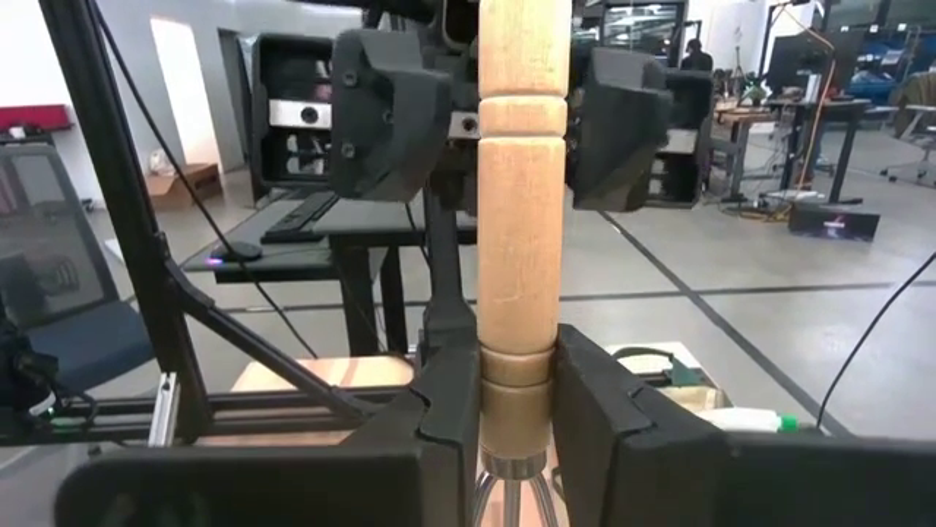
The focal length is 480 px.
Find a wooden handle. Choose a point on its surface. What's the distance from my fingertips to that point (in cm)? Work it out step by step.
Where the fingertips would meet: at (509, 347), depth ≈ 10.9 cm
Wooden handle: at (524, 27), depth ≈ 8.4 cm
Ahead = object depth − fingertip depth = 8.4 − 10.9 = -2.5 cm
Right of the fingertips ≈ 0.0 cm
Down from the fingertips ≈ -6.1 cm
Distance = √(ahead² + right² + down²) = √((-2.5)² + 0.0² + (-6.1)²) = 6.6 cm
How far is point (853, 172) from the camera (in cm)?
528.7
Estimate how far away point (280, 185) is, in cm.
18.5
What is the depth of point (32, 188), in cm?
159.7
